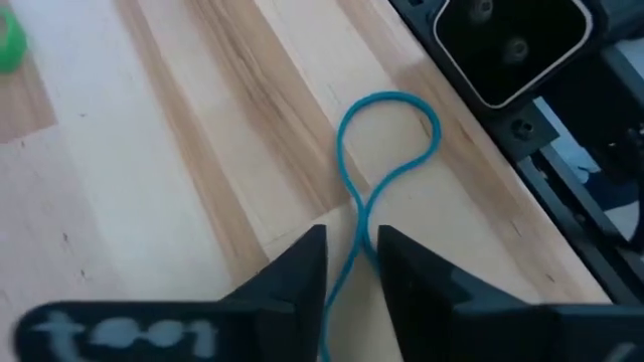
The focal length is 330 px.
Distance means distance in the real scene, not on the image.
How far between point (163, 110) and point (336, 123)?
6.3cm

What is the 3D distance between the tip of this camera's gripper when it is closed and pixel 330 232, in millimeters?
9

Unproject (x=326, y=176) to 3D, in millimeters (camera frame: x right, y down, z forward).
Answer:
(1, -3, 115)

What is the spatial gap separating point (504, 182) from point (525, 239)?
0.02 m

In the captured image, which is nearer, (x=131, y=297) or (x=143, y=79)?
(x=131, y=297)

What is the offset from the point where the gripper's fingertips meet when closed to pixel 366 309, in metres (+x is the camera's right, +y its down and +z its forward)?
(0.003, 0.020, -0.007)

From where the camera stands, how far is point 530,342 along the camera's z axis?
4.0 centimetres

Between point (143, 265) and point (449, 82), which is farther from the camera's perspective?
point (449, 82)

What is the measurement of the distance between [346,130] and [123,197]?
0.08m

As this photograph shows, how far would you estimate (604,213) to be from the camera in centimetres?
11.7

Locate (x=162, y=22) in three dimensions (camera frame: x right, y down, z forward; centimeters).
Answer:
(-6.6, -6.6, 13.1)

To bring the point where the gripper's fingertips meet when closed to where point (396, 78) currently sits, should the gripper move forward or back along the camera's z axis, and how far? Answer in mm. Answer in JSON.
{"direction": "forward", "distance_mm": 20}

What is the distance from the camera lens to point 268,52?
5.11 inches

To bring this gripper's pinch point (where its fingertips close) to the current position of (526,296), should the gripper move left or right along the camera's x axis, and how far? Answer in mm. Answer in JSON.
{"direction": "right", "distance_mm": 57}

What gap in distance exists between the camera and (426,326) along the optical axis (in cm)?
7.0

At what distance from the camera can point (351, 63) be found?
13.1cm

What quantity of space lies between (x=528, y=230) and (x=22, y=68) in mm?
192

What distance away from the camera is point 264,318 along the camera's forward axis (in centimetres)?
3.6

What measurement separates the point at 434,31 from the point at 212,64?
0.290 feet

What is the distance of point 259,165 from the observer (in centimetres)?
11.4

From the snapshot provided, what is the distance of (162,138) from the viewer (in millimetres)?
115

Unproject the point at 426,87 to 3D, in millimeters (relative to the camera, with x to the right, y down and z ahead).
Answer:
(40, -38, 129)

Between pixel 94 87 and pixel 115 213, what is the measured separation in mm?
50

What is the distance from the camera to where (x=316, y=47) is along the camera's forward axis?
132 millimetres
